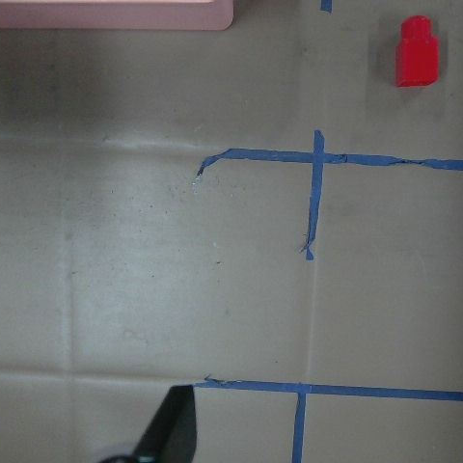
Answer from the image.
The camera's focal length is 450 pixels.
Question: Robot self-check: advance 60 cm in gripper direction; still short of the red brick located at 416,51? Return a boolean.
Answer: false

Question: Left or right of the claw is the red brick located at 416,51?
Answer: right

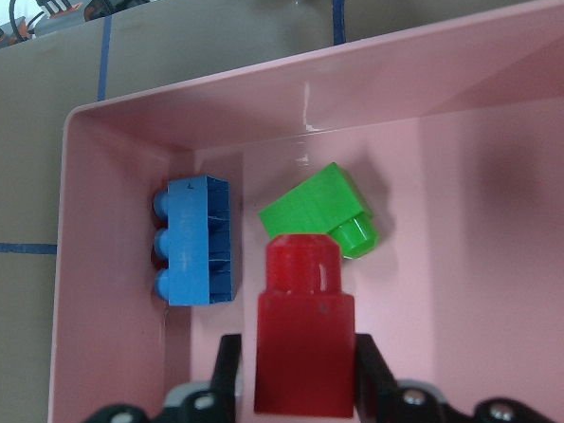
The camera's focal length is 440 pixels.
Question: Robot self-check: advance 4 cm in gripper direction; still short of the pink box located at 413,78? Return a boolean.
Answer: true

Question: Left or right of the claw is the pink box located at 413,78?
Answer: right

